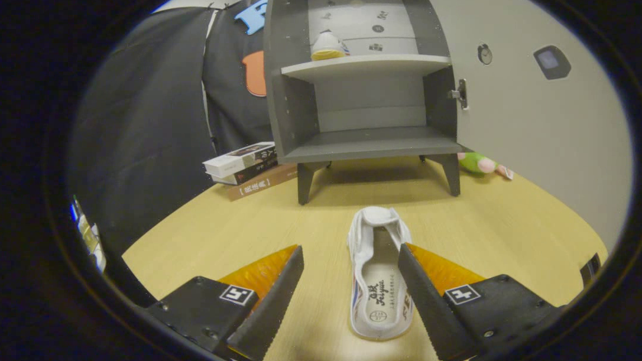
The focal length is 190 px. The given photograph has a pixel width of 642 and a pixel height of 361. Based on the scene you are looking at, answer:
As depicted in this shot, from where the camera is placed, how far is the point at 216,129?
0.916 metres

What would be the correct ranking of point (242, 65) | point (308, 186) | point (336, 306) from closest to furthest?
point (336, 306)
point (308, 186)
point (242, 65)

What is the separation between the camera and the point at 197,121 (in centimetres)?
84.2

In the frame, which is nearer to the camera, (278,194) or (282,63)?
(282,63)

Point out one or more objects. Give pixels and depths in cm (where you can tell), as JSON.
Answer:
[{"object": "grey shoe cabinet", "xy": [366, 76], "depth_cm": 43.2}, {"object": "white shoe", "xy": [378, 271]}]

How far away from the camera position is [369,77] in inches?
17.37

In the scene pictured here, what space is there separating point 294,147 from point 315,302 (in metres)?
0.323

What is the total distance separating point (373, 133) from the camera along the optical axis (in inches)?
18.03

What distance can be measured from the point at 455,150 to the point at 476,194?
0.167 m

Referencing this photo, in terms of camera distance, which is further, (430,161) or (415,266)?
(430,161)

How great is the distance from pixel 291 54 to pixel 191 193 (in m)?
0.883

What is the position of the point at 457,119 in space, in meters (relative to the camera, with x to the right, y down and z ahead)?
(0.243, -0.130, 0.272)

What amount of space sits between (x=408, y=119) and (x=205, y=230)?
2.069ft

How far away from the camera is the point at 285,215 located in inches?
15.56

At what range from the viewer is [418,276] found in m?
0.093

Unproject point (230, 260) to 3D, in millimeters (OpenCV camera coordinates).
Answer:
(-159, 155, 279)

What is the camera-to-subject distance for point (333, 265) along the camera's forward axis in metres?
0.252

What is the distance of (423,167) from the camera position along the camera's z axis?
52.8 cm
